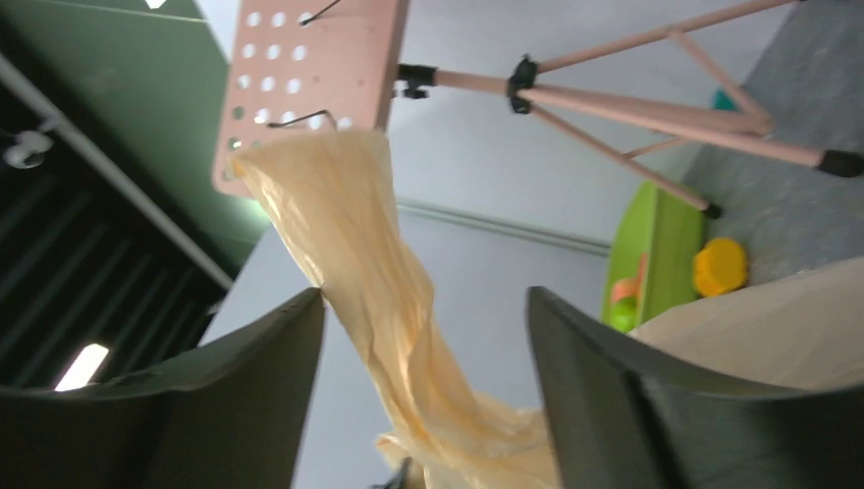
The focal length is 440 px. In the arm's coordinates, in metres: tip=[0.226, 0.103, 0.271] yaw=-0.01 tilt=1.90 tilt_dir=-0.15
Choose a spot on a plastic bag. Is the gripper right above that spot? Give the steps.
Plastic bag: pixel (319, 175)
Where the gripper would land: (426, 296)
Error right in the image ≈ 0.013 m (measured in the arm's xy plane; from this camera angle, the point appears left of the landing spot)
Error up in the image ≈ -0.032 m (measured in the arm's xy plane; from this camera angle, the point appears above the landing spot)
Image right, in the arm's axes = (cos(yaw), sin(yaw)) = (cos(-0.01), sin(-0.01)) = (1.000, -0.010)
Image up, in the arm's axes = (-sin(yaw), cos(yaw)) = (0.010, 1.000)
Move = error right × image right + error up × image up = 0.013 × (1.000, -0.010) + (-0.032) × (0.010, 1.000) = (0.013, -0.032) m
Target = tip + move = (0.226, 0.103) + (0.013, -0.032) = (0.239, 0.071) m
Length of the move = √(0.013² + (-0.032)²) = 0.035 m
Lined up (within 0.02 m)? 0.035 ≥ 0.02, so no
